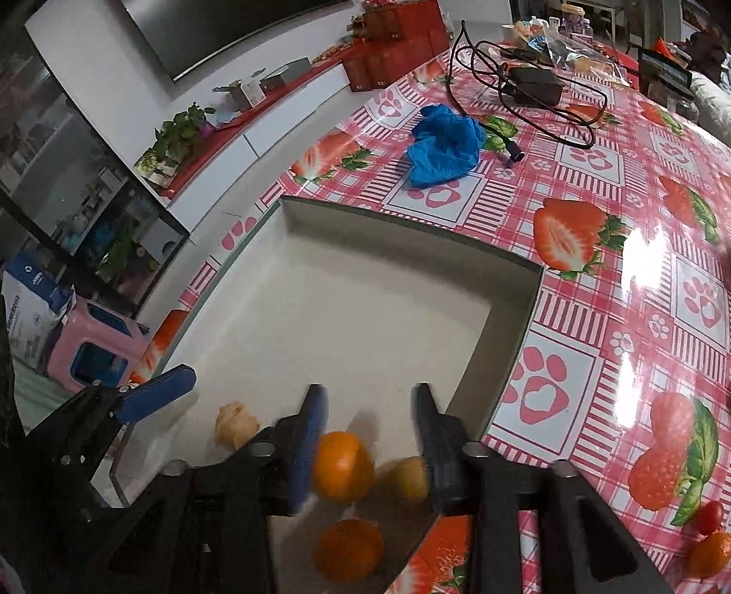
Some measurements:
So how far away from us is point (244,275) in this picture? 233 millimeters
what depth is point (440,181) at 242 millimeters
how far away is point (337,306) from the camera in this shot 205 millimeters
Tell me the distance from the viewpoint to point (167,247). 1223 millimeters
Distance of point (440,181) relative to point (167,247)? 1426 millimeters
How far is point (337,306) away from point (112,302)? 1431 millimeters
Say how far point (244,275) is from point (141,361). 120 millimeters
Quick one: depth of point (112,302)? 1039 millimeters
